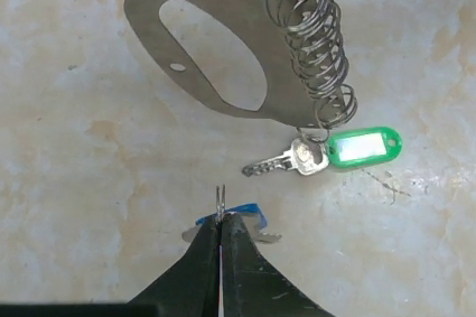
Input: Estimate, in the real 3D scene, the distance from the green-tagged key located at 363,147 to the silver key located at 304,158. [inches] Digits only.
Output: 1.5
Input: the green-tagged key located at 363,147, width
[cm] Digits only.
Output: 2.2
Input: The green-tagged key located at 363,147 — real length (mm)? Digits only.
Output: 48
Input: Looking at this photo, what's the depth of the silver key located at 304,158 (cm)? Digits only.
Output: 29.1
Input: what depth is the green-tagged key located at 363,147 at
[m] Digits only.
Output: 0.296
